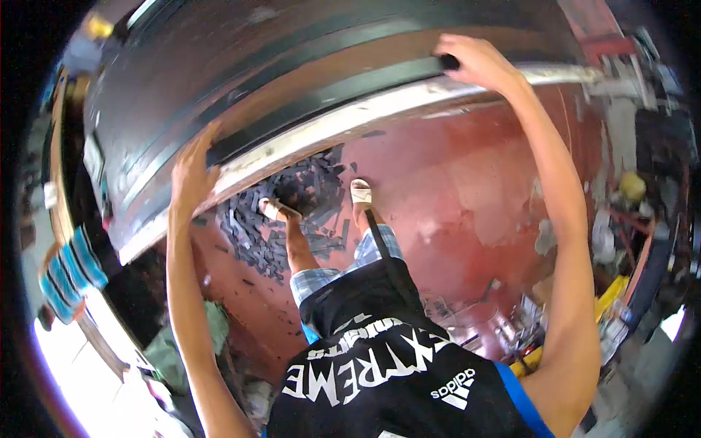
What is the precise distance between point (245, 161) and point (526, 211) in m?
1.681

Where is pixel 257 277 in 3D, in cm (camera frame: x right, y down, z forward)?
(-69.6, 37.9, 133.6)

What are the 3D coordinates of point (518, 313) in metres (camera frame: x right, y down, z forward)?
(1.370, 0.823, 1.505)

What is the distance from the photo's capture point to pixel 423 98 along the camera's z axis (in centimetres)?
33.9

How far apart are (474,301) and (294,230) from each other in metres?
1.402

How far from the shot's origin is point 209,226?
1.188 meters

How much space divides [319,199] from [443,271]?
91.7cm

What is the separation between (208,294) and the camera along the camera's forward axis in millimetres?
1322

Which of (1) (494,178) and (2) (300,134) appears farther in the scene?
(1) (494,178)

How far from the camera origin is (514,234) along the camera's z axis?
52.74 inches

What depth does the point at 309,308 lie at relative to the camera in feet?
1.825

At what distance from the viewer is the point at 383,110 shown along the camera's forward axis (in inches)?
13.63

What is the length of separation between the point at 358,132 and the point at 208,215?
1019mm

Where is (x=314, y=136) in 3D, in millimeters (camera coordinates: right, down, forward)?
(-82, -141, 359)

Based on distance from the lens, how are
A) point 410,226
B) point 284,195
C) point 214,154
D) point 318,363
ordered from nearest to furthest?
point 318,363 < point 214,154 < point 284,195 < point 410,226

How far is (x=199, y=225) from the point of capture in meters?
1.175

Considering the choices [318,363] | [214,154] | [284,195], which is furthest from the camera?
[284,195]

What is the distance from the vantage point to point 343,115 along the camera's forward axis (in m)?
0.341

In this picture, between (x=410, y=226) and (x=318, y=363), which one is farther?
(x=410, y=226)

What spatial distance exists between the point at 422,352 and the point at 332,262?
1.050m

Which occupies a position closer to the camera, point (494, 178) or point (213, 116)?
point (213, 116)

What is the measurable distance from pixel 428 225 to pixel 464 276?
502mm

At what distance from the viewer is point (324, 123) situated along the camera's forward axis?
34.4 cm
